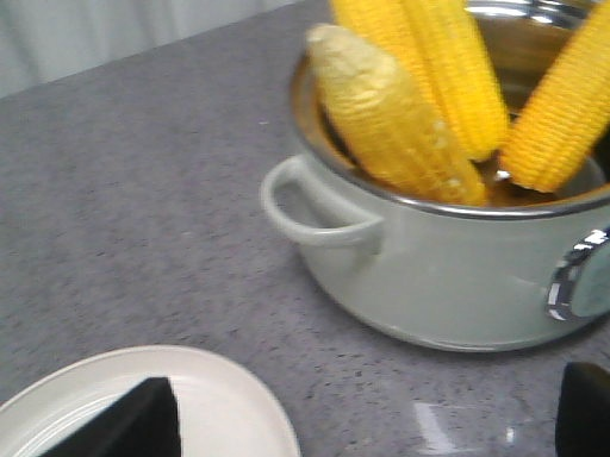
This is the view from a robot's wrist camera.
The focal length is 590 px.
Prompt: To tap the corn on the edge nearest to the gripper, which edge should the gripper aim for, left or right as seen by the camera?
Response: left

Prompt: Which half of the photo could be discarded by mistake without losing the corn, left or right?
Response: left

